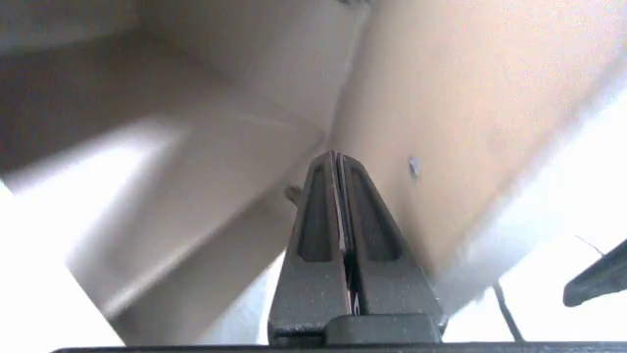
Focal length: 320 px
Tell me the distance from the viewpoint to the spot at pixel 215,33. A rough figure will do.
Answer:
22in
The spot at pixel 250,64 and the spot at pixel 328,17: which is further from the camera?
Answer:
The spot at pixel 250,64
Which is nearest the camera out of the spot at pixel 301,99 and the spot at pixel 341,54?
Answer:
The spot at pixel 341,54
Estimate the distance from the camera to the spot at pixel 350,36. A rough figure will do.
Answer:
17in
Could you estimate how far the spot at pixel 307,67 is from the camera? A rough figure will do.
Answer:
20in
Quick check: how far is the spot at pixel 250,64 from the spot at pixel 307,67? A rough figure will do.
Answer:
5in
